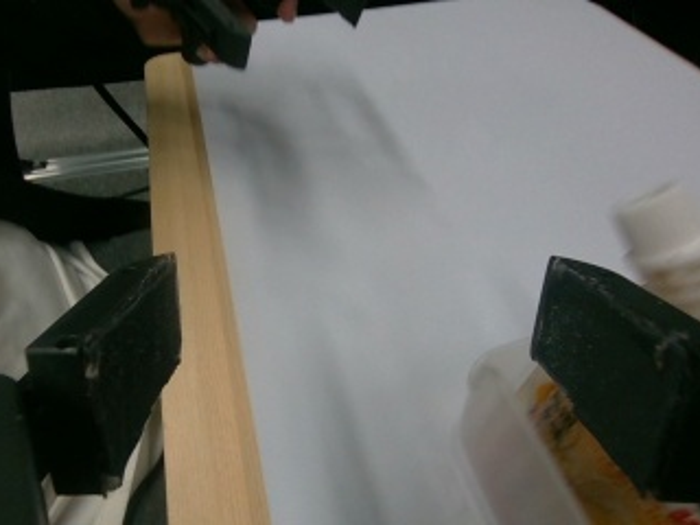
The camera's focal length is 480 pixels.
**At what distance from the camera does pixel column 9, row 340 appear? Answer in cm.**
Roughly 26 cm

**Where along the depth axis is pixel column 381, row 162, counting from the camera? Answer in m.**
Roughly 0.40 m

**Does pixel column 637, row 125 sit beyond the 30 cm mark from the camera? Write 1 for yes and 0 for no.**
1

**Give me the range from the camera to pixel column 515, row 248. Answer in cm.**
Roughly 34 cm

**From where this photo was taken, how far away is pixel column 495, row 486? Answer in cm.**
Roughly 21 cm

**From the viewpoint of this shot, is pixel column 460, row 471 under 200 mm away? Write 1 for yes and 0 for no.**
0

